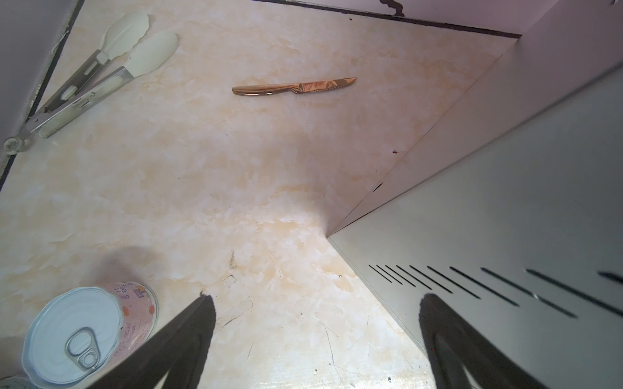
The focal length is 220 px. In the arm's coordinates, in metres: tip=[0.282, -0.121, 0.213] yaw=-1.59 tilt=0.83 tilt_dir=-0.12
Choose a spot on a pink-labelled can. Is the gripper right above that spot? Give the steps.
Pink-labelled can: at (91, 333)
Where the gripper would land: (294, 284)
Error right in the image ≈ -0.183 m
Error up in the image ≈ -0.033 m
Image right, in the arm's axes = (cos(yaw), sin(yaw)) = (cos(-1.59), sin(-1.59)) = (-0.019, -1.000)
Image up, in the arm's axes = (-sin(yaw), cos(yaw)) = (1.000, -0.019)
Move = error right × image right + error up × image up = -0.183 × (-0.019, -1.000) + (-0.033) × (1.000, -0.019) = (-0.030, 0.184) m
Target = tip + move = (0.282, -0.121) + (-0.030, 0.184) = (0.252, 0.063) m
Distance to move = √((-0.030)² + 0.184²) = 0.186 m
Lined up (within 0.02 m)? 0.186 ≥ 0.02, so no
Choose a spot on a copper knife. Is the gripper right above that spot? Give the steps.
Copper knife: at (293, 88)
Where the gripper would land: (294, 284)
Error right in the image ≈ -0.012 m
Error up in the image ≈ 0.287 m
Image right, in the arm's axes = (cos(yaw), sin(yaw)) = (cos(-1.59), sin(-1.59)) = (-0.019, -1.000)
Image up, in the arm's axes = (-sin(yaw), cos(yaw)) = (1.000, -0.019)
Move = error right × image right + error up × image up = -0.012 × (-0.019, -1.000) + 0.287 × (1.000, -0.019) = (0.287, 0.007) m
Target = tip + move = (0.282, -0.121) + (0.287, 0.007) = (0.569, -0.114) m
Distance to move = √(0.287² + 0.007²) = 0.287 m
Lined up (within 0.02 m)? 0.287 ≥ 0.02, so no
